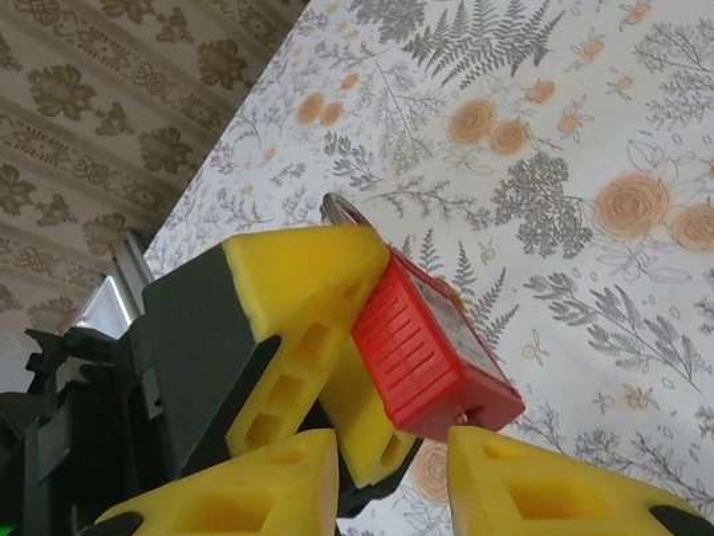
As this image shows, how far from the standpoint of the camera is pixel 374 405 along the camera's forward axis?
162 mm

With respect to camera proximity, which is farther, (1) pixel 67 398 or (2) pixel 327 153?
(2) pixel 327 153

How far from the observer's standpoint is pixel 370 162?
1.502ft

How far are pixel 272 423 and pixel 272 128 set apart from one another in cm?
50.8

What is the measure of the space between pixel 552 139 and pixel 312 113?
28.3 cm

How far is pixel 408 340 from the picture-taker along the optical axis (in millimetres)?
117

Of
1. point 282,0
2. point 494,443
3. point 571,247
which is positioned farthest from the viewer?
point 282,0

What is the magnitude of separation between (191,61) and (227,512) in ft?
2.329

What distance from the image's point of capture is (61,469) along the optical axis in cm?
12.4

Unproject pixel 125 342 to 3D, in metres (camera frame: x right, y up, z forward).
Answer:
(-0.065, -0.021, 0.150)

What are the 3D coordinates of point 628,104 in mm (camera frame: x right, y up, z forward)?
(172, 104, 316)

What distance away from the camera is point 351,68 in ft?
1.740

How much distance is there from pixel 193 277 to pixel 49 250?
67.7 cm

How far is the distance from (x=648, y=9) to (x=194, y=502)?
0.394 meters

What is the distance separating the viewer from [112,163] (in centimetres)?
69.4

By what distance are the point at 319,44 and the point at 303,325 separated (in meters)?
0.544

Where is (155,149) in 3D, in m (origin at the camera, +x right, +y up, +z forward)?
(-0.273, 0.162, 0.713)

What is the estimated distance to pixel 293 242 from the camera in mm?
129

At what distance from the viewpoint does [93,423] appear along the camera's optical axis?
0.430 feet

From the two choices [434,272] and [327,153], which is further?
[327,153]

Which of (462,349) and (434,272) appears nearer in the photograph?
(462,349)

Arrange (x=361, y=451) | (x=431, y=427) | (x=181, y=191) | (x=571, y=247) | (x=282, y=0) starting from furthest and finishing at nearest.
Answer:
(x=181, y=191)
(x=282, y=0)
(x=571, y=247)
(x=361, y=451)
(x=431, y=427)

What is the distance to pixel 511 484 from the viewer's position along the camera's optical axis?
0.069m
